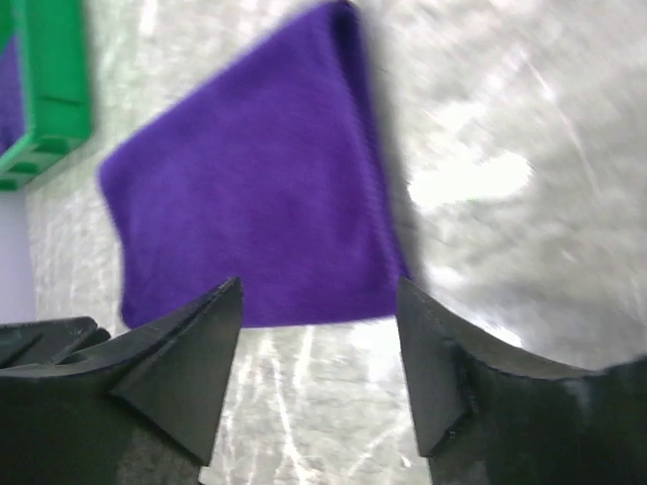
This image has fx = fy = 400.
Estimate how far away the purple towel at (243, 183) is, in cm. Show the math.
Real span ≈ 17.0 cm
Edge pixels: (222, 72), (270, 325)
Apparent span = sqrt((270 - 222)^2 + (325 - 72)^2) = 258 px
Distance = focal length * real span / apparent span = 400 * 17.0 / 258 = 26.4 cm
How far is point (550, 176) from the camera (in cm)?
16.0
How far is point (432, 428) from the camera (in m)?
0.099
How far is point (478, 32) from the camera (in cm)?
17.5
